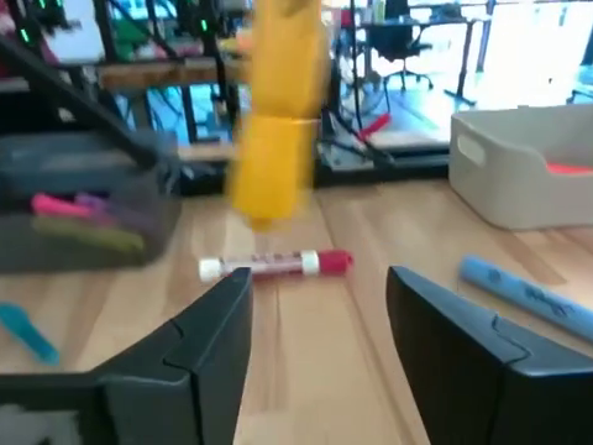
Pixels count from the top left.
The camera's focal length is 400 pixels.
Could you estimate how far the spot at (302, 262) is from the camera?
0.317 m.
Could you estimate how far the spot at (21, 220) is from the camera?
0.299 m.
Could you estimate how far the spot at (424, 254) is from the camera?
0.348 m.
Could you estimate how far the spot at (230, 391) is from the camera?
0.080 m.
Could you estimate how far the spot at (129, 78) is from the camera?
1.328 m.
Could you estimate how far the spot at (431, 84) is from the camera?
4.375 m.
